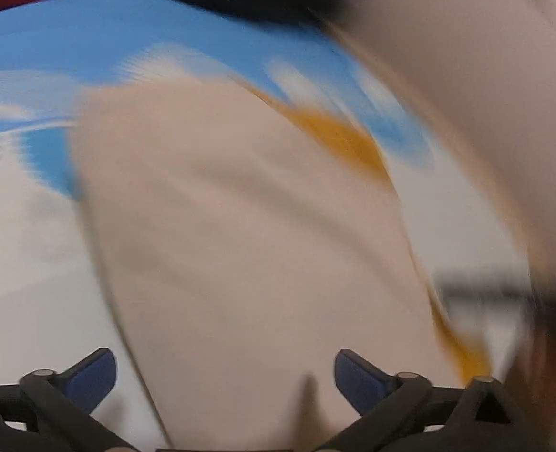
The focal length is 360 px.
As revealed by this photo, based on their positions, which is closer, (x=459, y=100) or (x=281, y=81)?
(x=281, y=81)

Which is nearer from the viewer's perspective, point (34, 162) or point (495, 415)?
point (495, 415)

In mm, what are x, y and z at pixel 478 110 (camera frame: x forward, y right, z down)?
(1059, 717, -420)

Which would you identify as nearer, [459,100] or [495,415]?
[495,415]

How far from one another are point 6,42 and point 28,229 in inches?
15.54

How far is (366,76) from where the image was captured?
0.90m

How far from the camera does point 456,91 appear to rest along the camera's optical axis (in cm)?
111.5

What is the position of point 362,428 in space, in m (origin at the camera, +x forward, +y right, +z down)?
(0.069, 0.021, 0.045)

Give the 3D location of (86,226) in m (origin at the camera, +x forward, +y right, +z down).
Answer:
(0.229, -0.138, -0.002)

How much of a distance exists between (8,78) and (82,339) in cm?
35.7

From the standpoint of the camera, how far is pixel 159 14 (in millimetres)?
611

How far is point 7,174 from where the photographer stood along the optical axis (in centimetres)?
22.3

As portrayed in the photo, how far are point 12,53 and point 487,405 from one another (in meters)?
0.58

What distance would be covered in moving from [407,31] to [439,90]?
0.926 feet

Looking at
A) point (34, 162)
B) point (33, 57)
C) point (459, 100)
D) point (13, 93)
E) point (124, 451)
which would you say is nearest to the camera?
point (124, 451)

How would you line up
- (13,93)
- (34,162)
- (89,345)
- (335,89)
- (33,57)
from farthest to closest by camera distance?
1. (335,89)
2. (33,57)
3. (13,93)
4. (34,162)
5. (89,345)

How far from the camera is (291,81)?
0.62 m

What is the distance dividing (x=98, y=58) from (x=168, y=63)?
0.344 feet

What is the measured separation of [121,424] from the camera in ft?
0.50

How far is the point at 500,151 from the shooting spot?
1015 mm

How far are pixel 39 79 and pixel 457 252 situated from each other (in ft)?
2.05

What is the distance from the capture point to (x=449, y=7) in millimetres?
1041

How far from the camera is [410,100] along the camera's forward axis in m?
0.93
